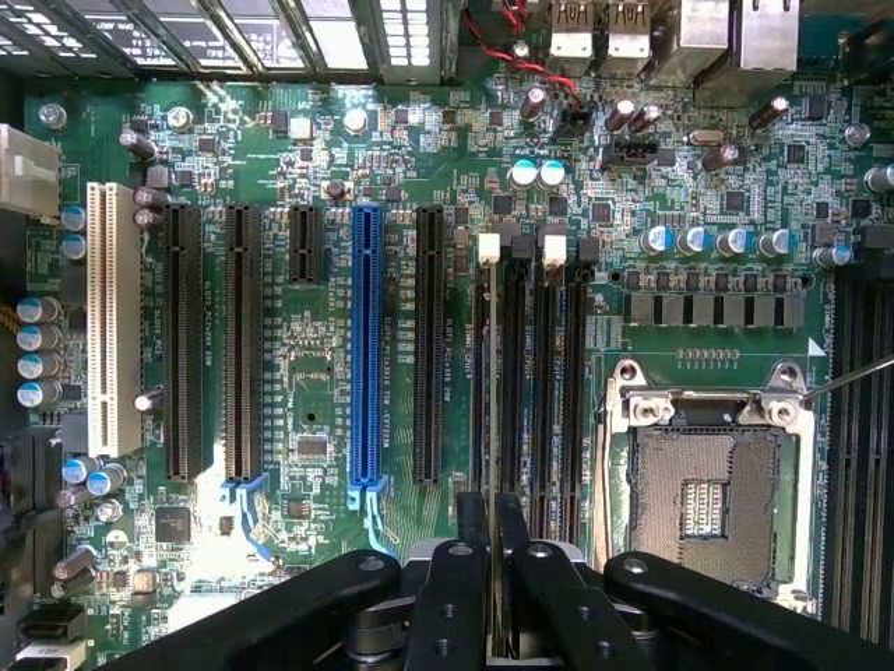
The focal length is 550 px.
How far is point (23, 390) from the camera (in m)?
0.176
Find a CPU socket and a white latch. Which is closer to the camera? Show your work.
CPU socket: at (706, 489), depth ≈ 18.8 cm
White latch: at (488, 249), depth ≈ 16.8 cm
Compare the depths: 16.8 < 18.8
Answer: white latch
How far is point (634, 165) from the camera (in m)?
0.185
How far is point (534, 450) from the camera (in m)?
0.187
